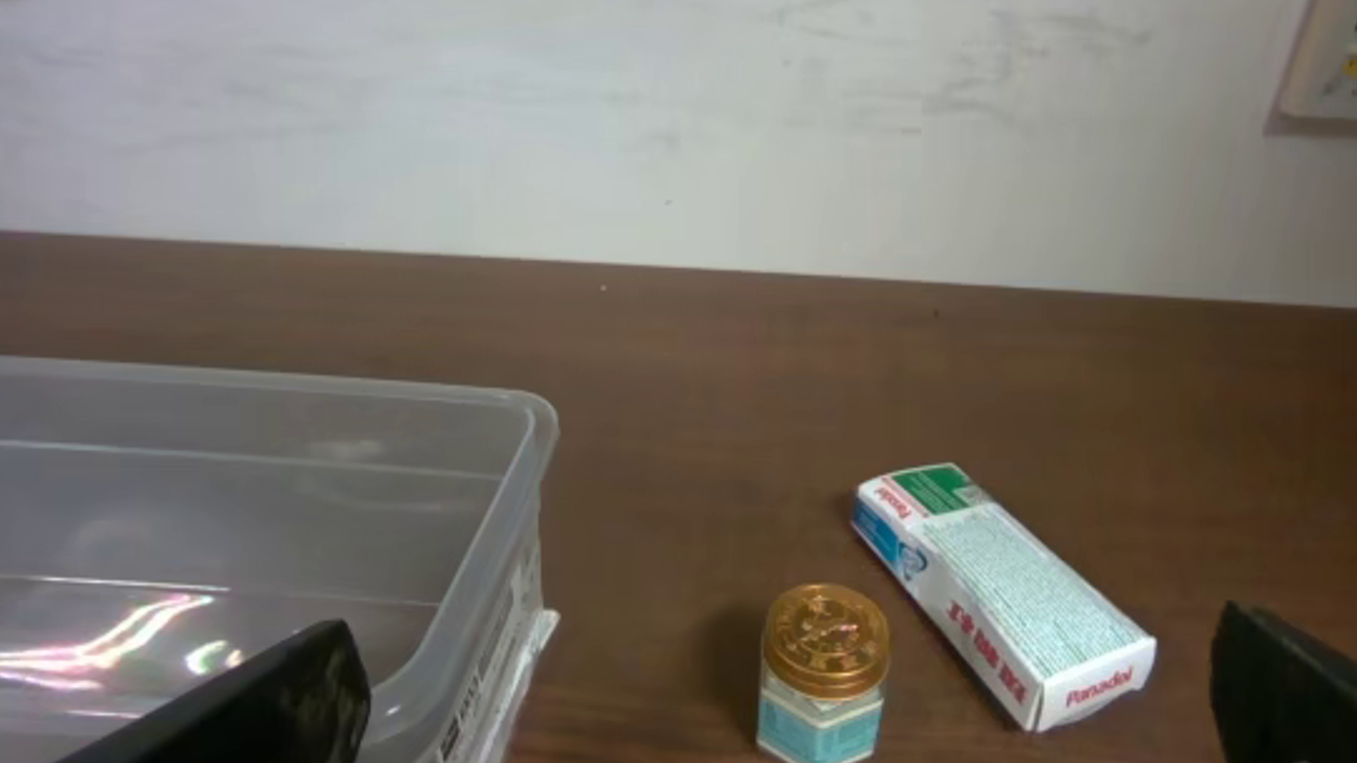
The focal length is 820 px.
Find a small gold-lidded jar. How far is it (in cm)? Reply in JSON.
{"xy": [824, 641], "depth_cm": 24.9}
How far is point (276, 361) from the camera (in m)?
0.479
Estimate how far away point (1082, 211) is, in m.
0.591
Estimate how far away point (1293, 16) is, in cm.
51.9
